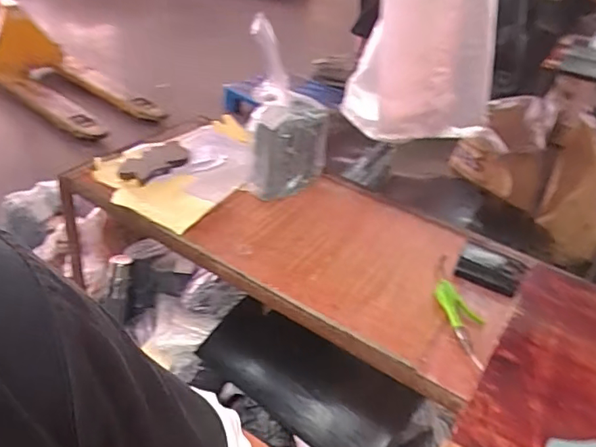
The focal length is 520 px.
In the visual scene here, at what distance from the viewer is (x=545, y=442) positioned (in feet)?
1.90

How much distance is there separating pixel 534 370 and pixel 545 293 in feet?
0.56

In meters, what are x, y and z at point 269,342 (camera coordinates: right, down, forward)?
(-0.078, 0.328, 1.426)

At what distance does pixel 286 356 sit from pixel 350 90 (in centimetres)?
77.4

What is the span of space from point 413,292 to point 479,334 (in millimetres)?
150

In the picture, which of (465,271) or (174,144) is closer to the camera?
(465,271)

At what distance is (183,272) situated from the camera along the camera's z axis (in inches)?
60.23

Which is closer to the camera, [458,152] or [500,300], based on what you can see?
[500,300]

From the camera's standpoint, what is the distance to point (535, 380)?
0.65 m

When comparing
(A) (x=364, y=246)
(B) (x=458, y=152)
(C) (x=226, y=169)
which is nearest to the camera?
(A) (x=364, y=246)

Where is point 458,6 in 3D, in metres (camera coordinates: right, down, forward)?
(0.258, -0.347, 0.829)

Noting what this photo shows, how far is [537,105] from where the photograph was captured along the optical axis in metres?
2.23

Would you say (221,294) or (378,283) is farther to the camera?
(221,294)

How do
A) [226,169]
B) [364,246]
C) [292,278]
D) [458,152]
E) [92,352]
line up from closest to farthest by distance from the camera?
[92,352]
[292,278]
[364,246]
[226,169]
[458,152]

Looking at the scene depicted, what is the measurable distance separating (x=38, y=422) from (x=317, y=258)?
0.97 m

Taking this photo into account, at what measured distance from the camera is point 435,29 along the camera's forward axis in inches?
32.37

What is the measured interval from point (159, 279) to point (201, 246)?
1.546 feet

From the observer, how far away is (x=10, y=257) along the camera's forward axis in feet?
0.63

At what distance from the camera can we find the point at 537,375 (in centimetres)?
65.6

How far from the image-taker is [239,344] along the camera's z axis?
1.44 meters

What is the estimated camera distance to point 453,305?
103.2cm

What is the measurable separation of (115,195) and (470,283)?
0.84 meters

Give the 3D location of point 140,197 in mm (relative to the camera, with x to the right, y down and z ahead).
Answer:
(-372, -61, 1222)
